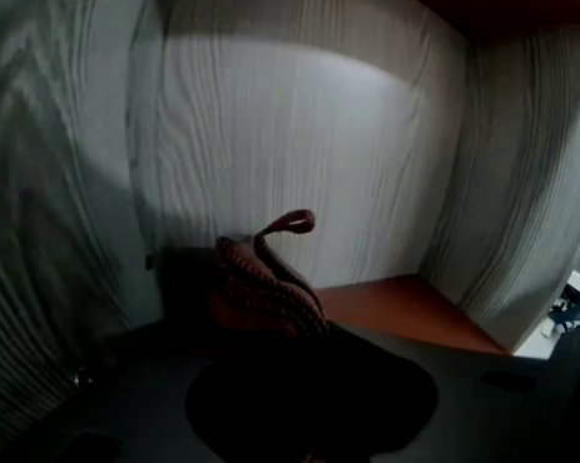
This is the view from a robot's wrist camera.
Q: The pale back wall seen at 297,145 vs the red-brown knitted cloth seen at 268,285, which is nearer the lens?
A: The red-brown knitted cloth is closest.
